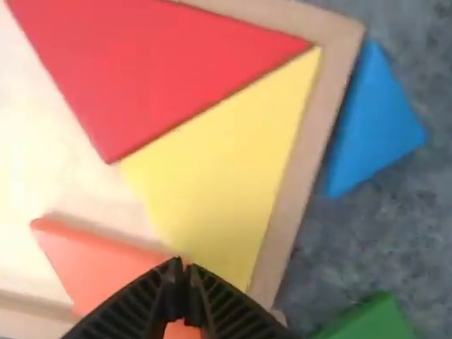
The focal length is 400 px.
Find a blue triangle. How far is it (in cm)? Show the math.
Position in the image: (369, 121)
Opposite edges: (340, 115), (423, 143)
Apparent span = sqrt((423 - 340)^2 + (143 - 115)^2) = 88 px
True span ≈ 2.5 cm
Depth = focal length * true span / apparent span = 400 * 2.5 / 88 = 11.4 cm
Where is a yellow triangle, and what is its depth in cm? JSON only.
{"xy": [224, 192], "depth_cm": 11.9}
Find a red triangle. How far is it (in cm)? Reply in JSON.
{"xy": [145, 71], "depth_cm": 11.2}
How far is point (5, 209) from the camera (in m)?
0.125
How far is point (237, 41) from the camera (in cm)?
11.2
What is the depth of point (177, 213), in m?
0.120
